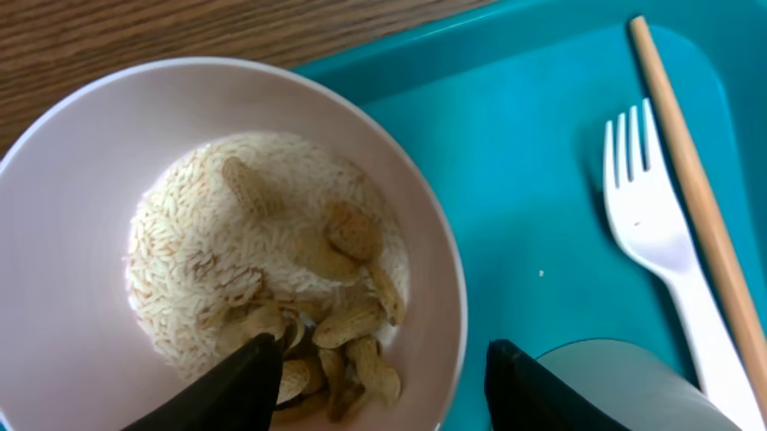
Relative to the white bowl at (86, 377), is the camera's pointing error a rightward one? yes
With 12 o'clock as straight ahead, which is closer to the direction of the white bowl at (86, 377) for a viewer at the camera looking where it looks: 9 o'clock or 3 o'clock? 9 o'clock
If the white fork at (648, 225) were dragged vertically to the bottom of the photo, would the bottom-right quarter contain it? yes
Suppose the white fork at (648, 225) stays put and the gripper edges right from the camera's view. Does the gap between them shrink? yes
